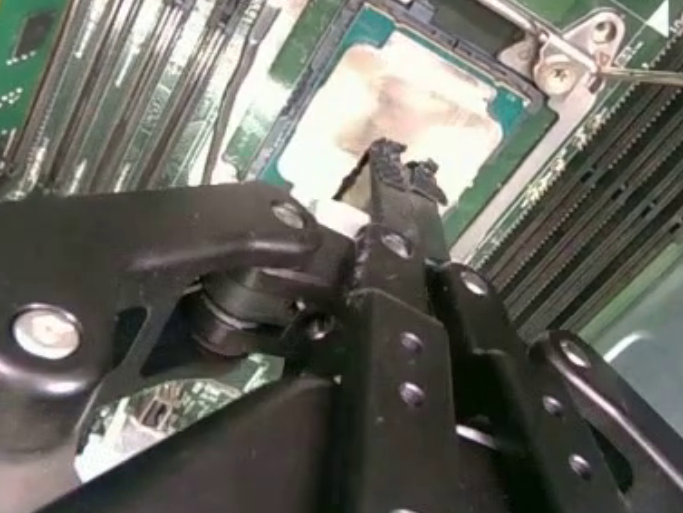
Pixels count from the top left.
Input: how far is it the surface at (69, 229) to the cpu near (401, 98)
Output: About 9.5 centimetres, straight-line.
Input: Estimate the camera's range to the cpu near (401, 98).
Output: About 16.2 centimetres.
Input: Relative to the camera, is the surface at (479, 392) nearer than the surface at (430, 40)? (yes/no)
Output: yes
